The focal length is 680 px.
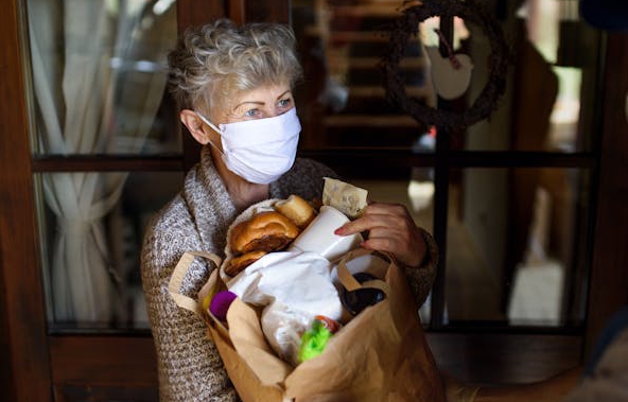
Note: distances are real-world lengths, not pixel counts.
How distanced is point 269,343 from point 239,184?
0.43 m

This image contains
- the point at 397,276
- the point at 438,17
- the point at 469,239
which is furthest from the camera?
the point at 469,239

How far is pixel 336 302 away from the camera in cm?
115

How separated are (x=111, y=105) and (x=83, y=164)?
0.17m

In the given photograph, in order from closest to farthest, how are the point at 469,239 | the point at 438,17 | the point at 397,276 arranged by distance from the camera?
the point at 397,276 < the point at 438,17 < the point at 469,239

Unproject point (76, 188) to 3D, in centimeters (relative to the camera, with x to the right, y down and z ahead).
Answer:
(-62, -3, 179)

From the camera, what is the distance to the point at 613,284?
5.65 feet

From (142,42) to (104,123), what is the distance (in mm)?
231

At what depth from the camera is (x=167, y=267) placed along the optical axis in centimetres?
132

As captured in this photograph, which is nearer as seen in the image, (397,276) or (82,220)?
(397,276)

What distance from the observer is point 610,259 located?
171cm

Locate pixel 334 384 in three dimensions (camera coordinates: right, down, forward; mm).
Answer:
(35, 309, 1146)

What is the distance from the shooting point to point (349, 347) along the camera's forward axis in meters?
1.12

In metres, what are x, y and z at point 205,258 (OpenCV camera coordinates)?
(-0.21, 0.11, 1.32)

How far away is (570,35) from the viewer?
174 centimetres

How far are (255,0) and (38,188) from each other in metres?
0.73

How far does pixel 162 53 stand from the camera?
5.74 feet

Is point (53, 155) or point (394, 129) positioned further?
point (394, 129)

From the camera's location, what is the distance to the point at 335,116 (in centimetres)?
221

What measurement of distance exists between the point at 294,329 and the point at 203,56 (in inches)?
23.3

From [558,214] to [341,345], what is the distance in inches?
83.3

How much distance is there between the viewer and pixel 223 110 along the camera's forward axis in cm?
138

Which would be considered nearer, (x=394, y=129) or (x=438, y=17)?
(x=438, y=17)
